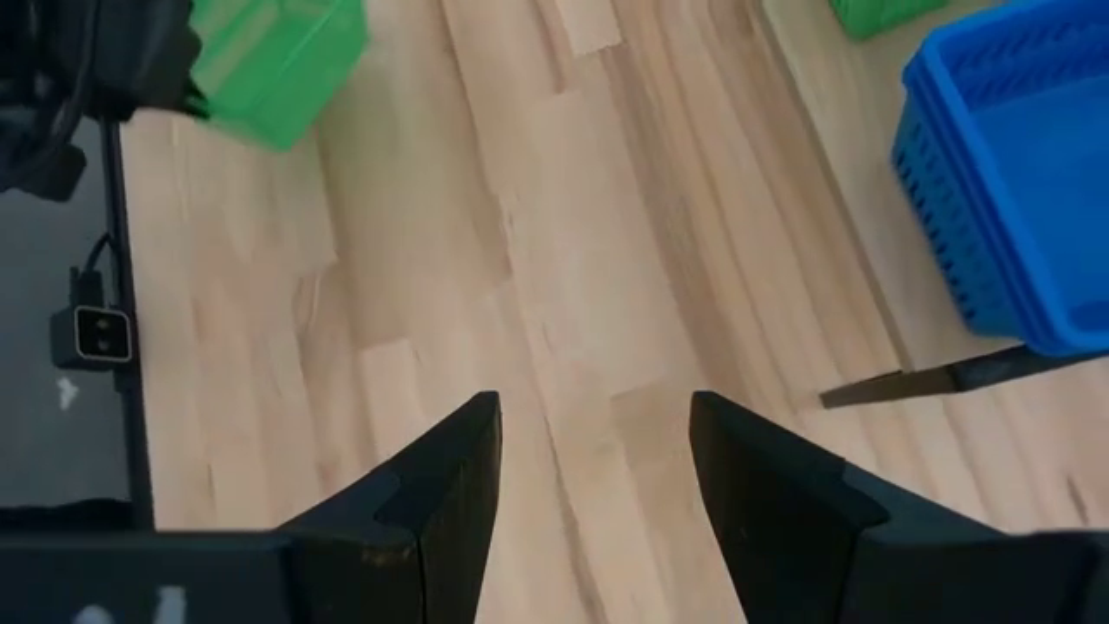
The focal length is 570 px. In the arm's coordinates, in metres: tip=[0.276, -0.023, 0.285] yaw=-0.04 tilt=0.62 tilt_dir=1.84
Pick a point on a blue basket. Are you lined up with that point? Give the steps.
Blue basket: pixel (1002, 132)
Going straight down, the gripper lands at: (654, 437)
Gap right in the image: about 0.151 m
Gap up in the image: about 0.120 m
Image right, in the arm's axes = (cos(yaw), sin(yaw)) = (cos(-0.04), sin(-0.04)) = (0.999, -0.040)
Image up, in the arm's axes = (-sin(yaw), cos(yaw)) = (0.040, 0.999)
Move = gap right * image right + gap up * image up = 0.151 * (0.999, -0.040) + 0.120 * (0.040, 0.999) = (0.156, 0.114) m
Goal = tip + move = (0.276, -0.023) + (0.156, 0.114) = (0.432, 0.091) m
Distance to move = sqrt(0.156^2 + 0.114^2) = 0.193 m
Lined up (within 0.02 m)? 0.193 >= 0.02, so no
